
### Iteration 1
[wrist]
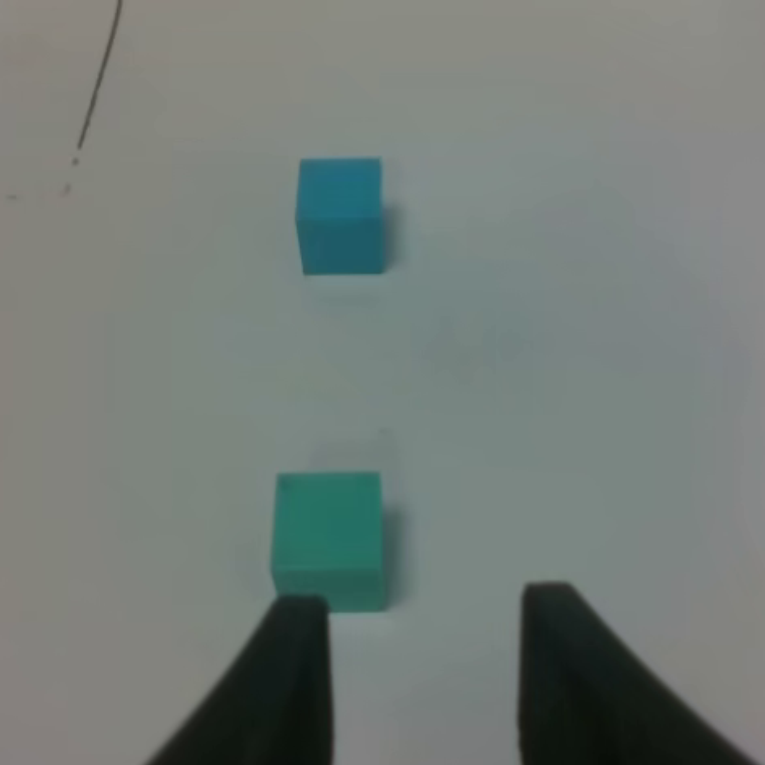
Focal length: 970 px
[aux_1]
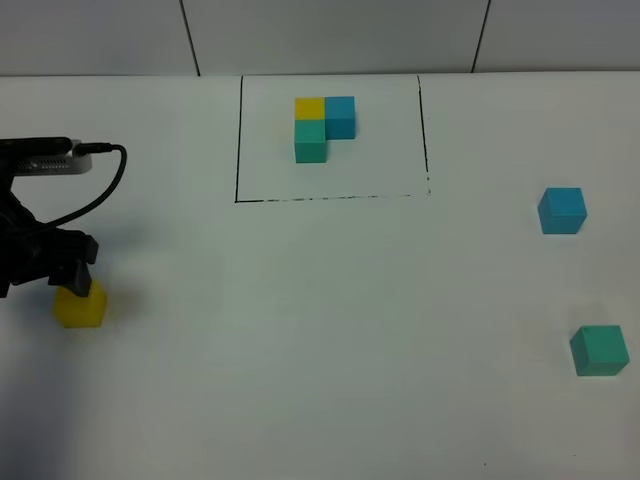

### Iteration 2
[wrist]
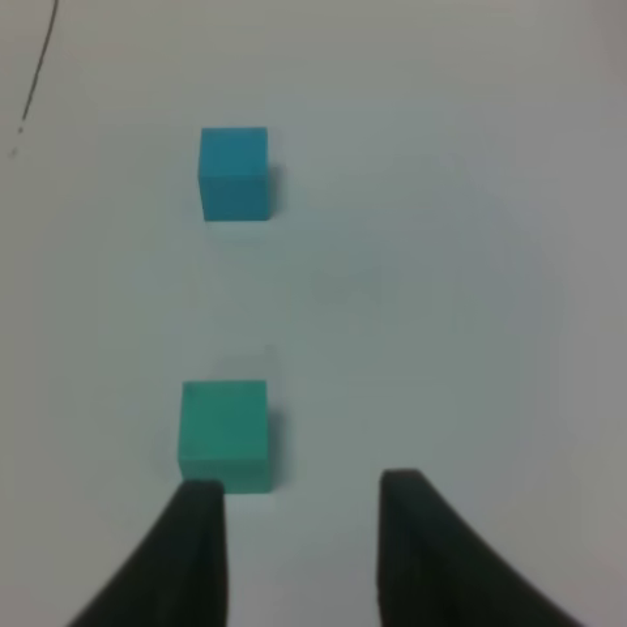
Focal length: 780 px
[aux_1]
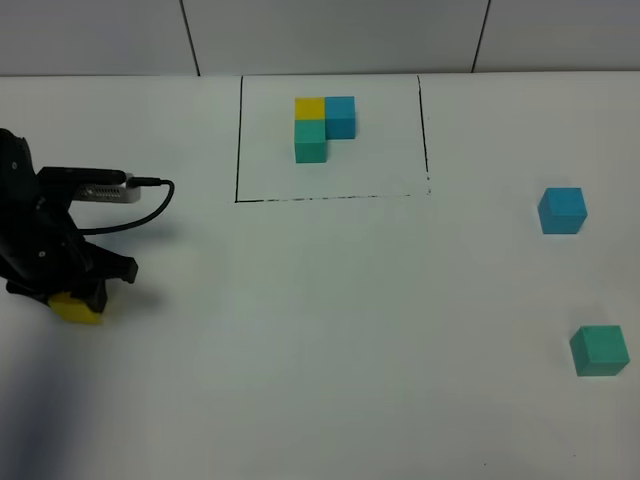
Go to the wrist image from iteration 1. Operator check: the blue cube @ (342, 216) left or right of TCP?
That's left.

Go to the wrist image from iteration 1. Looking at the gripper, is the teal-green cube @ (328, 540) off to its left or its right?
Left, I think.

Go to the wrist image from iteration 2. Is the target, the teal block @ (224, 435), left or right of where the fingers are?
Left, as far as I can tell.

